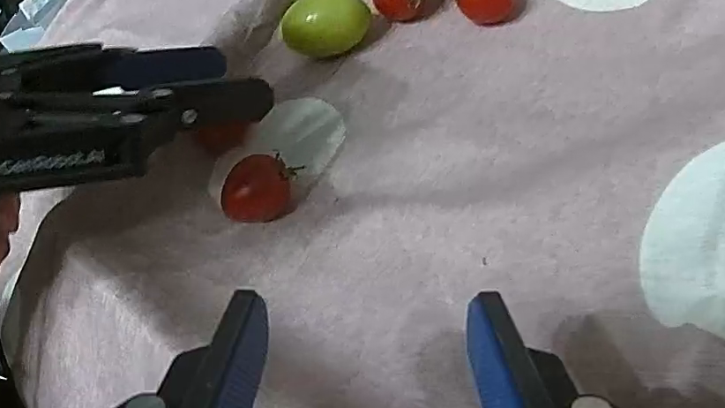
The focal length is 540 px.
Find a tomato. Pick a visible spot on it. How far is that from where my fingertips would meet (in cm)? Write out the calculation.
Where the fingertips would meet: pixel (375, 317), depth ≈ 12.9 cm
Tomato: pixel (258, 188), depth ≈ 21.6 cm
Forward = object depth - fingertip depth = 21.6 - 12.9 = 8.7 cm
Right of the fingertips ≈ -4.7 cm
Down from the fingertips ≈ -2.8 cm
Total distance = sqrt(forward^2 + right^2 + down^2) = sqrt(8.7^2 + (-4.7)^2 + (-2.8)^2) = 10.3 cm
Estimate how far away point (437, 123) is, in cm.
23.1
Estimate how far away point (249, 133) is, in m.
0.270
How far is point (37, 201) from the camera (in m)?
0.276
